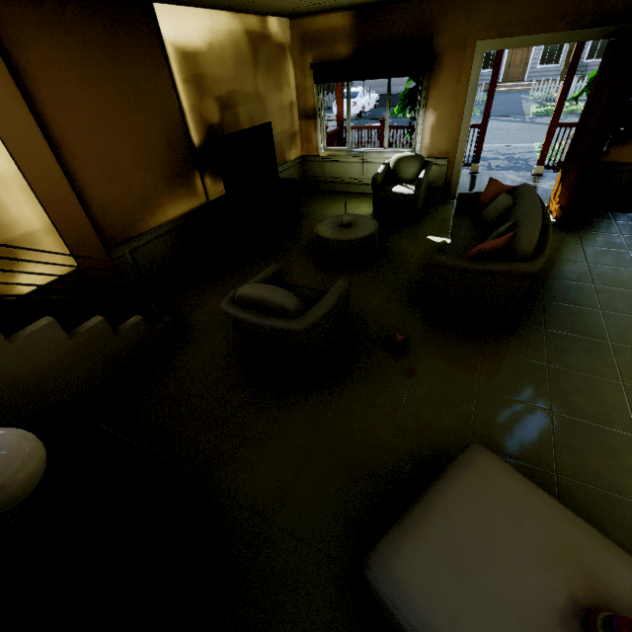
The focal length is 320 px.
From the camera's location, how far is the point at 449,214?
5328 millimetres

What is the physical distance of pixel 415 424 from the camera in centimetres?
235

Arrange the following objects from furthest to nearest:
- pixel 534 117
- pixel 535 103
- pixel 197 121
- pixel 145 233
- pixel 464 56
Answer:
pixel 535 103 → pixel 534 117 → pixel 464 56 → pixel 197 121 → pixel 145 233

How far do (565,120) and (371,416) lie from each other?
714 inches

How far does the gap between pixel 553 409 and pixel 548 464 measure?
19.1 inches

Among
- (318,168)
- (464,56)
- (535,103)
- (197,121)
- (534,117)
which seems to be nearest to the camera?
(197,121)

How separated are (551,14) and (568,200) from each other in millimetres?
2350

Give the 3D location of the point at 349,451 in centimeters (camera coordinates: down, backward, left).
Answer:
(96, -222, -23)

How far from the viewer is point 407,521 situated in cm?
153

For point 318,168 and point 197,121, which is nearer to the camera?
point 197,121

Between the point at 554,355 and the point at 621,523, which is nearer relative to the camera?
the point at 621,523

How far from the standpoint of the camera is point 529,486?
63.3 inches

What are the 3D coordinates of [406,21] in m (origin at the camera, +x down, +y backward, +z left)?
(-4.39, -4.70, -1.34)

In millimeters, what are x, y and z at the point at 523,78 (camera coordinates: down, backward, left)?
(-17251, -22953, -15099)

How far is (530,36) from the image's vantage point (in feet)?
13.9

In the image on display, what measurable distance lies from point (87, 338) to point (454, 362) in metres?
3.08

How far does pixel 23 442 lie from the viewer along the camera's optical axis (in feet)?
3.90

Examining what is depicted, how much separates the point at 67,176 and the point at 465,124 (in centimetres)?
551

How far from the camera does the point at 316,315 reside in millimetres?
2271

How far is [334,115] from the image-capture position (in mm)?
21156

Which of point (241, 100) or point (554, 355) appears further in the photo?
point (241, 100)

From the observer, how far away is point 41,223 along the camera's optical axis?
2932 millimetres

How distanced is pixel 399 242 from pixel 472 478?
3613mm
